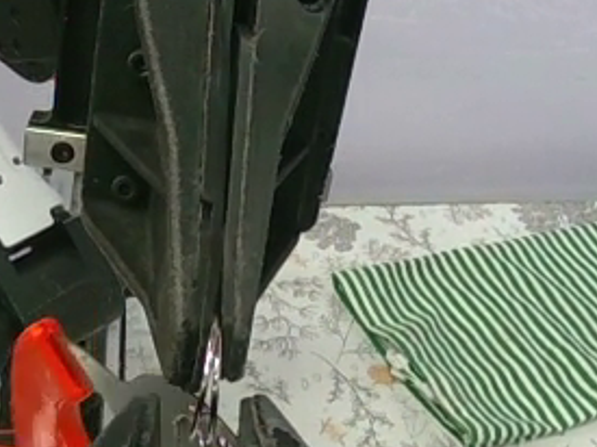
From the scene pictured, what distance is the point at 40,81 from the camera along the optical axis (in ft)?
1.074

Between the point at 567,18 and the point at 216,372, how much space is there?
0.715 m

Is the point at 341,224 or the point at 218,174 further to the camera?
the point at 341,224

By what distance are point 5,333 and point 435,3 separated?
0.480 metres

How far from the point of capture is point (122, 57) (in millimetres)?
191

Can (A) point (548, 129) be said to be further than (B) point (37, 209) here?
Yes

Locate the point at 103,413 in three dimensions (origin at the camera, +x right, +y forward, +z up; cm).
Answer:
(-4.6, 19.2, -4.4)

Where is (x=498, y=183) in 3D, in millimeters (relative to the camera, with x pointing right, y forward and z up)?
(198, 890, 38)

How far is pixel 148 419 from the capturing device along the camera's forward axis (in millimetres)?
129

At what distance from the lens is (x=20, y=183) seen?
0.477m

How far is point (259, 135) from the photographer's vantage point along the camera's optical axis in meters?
0.160

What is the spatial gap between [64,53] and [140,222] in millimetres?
52

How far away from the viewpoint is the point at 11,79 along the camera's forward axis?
29.16 inches

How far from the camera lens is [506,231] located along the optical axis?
0.781 metres

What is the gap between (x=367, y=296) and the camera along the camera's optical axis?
0.680 meters

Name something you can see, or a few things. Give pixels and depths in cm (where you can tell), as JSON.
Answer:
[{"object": "keyring", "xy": [213, 359]}, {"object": "folded green striped cloth", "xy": [545, 322], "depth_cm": 67.0}]

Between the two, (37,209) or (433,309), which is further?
(433,309)

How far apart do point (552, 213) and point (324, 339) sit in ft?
0.915
